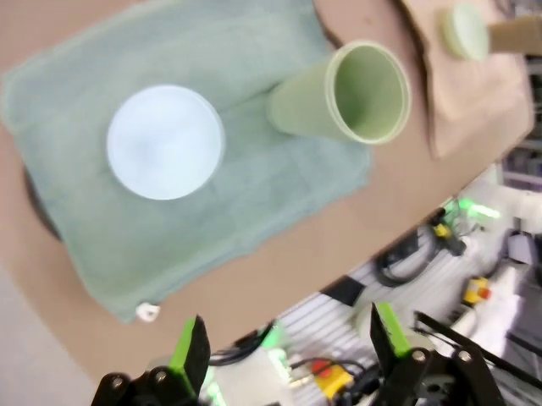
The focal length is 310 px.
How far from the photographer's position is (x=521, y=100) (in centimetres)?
59.2

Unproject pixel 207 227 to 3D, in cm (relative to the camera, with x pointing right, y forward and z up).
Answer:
(-7.6, 36.7, -2.4)

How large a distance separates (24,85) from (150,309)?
0.317 m

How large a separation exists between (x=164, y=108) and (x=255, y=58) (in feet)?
0.432

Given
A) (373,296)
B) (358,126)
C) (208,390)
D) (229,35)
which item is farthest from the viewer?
(373,296)

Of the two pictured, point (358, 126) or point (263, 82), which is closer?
point (358, 126)

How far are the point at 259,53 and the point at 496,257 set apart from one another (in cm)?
110.2

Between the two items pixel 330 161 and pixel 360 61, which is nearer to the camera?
pixel 360 61

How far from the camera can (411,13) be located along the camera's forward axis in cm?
38.0

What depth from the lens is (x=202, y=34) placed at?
317 millimetres

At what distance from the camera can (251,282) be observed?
41.5 centimetres

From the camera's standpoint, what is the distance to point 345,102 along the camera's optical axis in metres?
0.315

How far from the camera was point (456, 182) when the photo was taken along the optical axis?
1.745 feet

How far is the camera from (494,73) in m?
0.508

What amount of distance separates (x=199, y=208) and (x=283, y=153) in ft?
0.409

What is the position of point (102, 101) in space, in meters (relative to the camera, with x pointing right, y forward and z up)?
(-0.188, 0.296, 0.120)

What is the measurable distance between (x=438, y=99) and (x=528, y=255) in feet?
6.740

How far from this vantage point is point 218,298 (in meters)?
0.402

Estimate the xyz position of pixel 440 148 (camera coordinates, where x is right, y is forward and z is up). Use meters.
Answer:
(0.309, 0.495, 0.108)

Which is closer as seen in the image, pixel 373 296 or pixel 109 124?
pixel 109 124

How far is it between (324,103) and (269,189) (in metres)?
0.176

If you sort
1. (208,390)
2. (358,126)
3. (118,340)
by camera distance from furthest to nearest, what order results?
(208,390), (118,340), (358,126)

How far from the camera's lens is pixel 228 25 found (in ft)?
1.063
